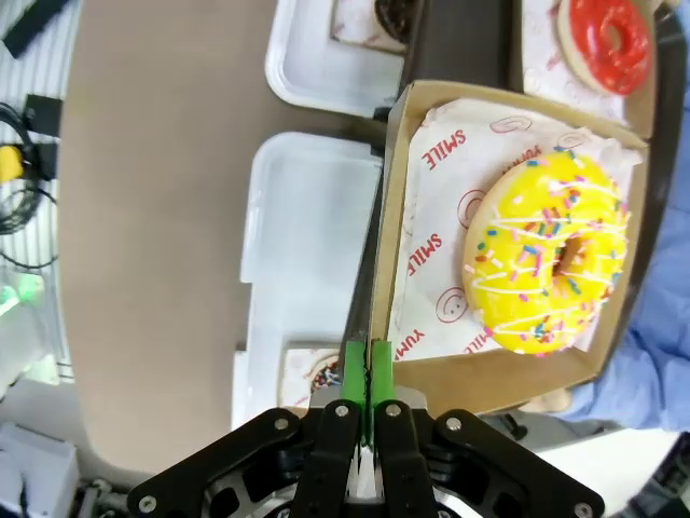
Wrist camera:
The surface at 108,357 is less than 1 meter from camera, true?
Yes.

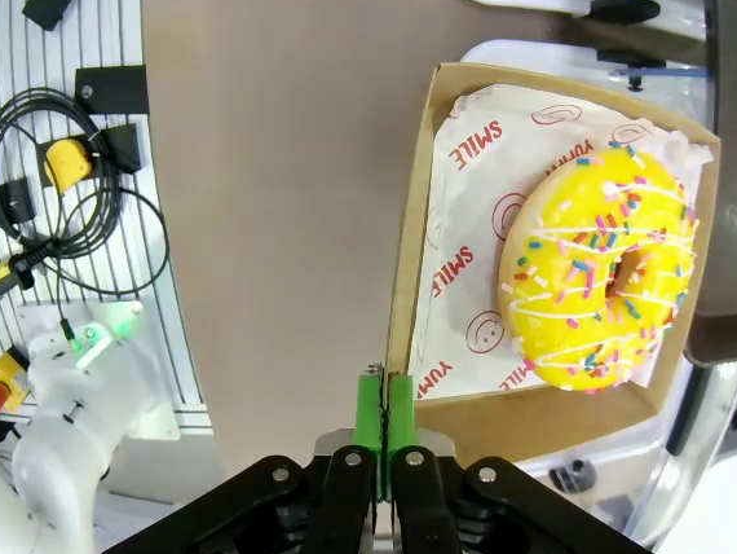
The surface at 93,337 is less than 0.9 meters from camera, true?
Yes.

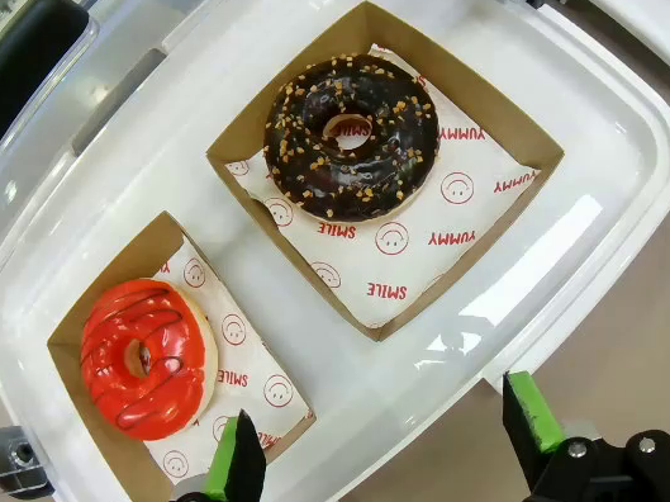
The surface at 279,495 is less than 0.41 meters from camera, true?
Yes.

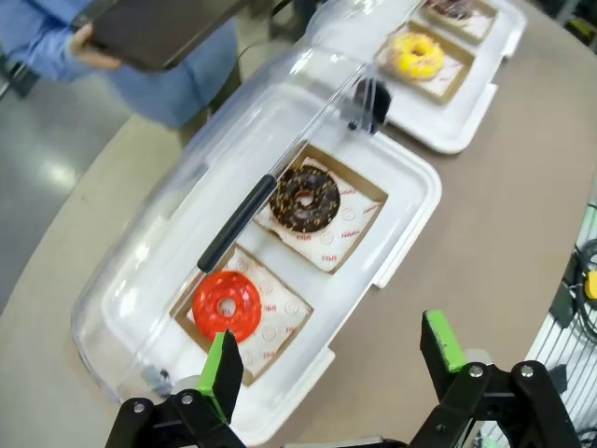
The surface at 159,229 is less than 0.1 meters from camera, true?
No.

